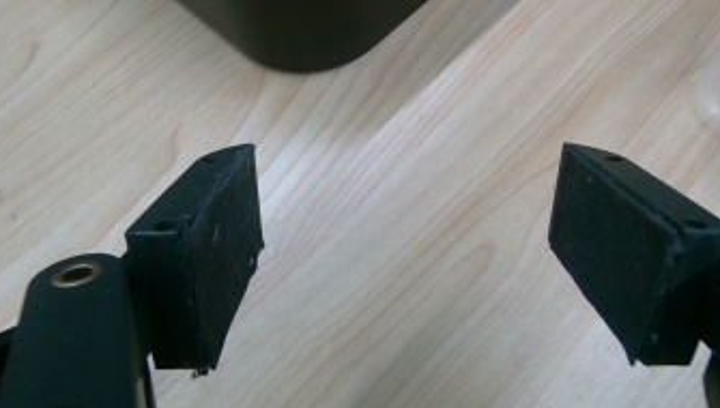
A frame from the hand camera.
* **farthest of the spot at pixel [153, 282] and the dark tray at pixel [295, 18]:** the dark tray at pixel [295, 18]
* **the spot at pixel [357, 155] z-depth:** 189 mm
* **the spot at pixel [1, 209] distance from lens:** 191 mm
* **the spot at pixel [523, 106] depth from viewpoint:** 192 mm
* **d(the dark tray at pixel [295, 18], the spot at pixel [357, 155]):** 58 mm
